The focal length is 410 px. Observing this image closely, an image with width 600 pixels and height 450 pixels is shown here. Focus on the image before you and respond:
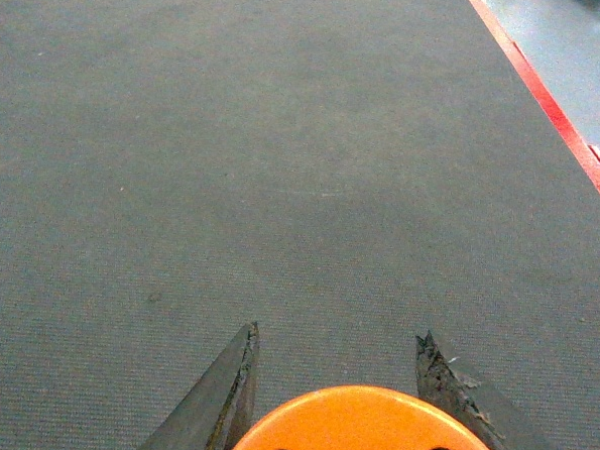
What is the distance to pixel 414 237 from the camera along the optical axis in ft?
1.078

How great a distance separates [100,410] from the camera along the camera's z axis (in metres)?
0.223

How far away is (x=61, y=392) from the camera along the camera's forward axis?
227 millimetres

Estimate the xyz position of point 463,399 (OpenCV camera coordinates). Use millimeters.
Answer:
(28, 30, 70)

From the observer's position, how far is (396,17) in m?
0.667

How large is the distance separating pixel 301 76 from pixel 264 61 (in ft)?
0.189

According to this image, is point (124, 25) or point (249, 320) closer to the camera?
point (249, 320)

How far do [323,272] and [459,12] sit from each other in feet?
2.070

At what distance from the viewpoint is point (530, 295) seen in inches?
11.74

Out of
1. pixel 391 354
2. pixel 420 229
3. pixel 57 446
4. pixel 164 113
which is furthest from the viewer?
pixel 164 113

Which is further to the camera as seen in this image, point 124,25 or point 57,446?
point 124,25

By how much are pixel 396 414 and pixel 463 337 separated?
0.223 m

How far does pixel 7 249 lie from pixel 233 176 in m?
0.179

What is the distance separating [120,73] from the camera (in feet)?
1.546

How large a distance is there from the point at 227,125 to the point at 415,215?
21.0cm

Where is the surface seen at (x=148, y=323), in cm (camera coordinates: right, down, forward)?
(-9.8, 6.4, 25.8)

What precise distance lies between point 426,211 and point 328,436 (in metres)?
0.305

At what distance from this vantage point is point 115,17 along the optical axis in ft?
1.885

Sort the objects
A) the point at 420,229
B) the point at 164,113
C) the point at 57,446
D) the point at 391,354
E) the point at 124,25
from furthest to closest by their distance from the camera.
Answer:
1. the point at 124,25
2. the point at 164,113
3. the point at 420,229
4. the point at 391,354
5. the point at 57,446

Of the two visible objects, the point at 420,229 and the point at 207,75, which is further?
the point at 207,75

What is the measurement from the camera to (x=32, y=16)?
552 mm

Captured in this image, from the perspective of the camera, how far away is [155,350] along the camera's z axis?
0.247 m

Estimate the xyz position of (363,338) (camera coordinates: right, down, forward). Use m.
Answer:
(0.042, 0.075, 0.265)
